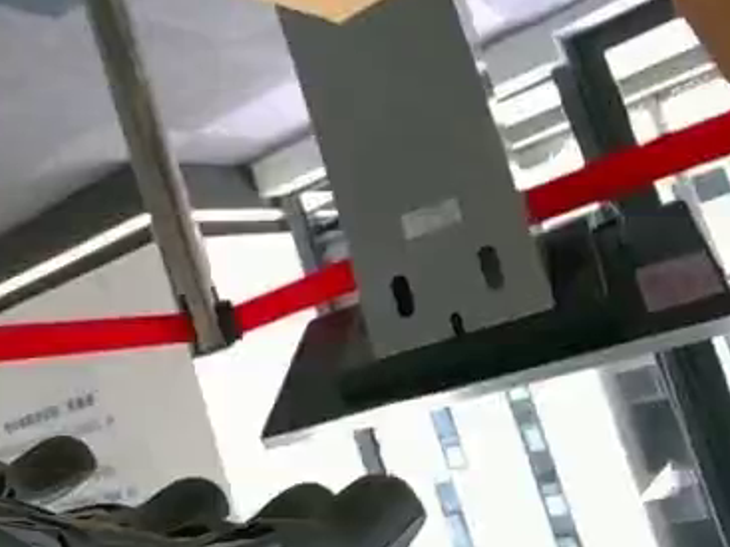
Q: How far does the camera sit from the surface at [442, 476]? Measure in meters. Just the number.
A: 4.206
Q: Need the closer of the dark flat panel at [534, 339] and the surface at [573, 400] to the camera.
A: dark flat panel at [534, 339]
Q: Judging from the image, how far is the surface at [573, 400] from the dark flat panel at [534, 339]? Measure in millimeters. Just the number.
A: 3113
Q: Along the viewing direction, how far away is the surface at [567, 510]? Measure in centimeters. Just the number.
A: 398.0
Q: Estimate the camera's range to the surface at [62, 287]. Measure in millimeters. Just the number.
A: 3424
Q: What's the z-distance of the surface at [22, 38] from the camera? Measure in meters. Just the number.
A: 2.043
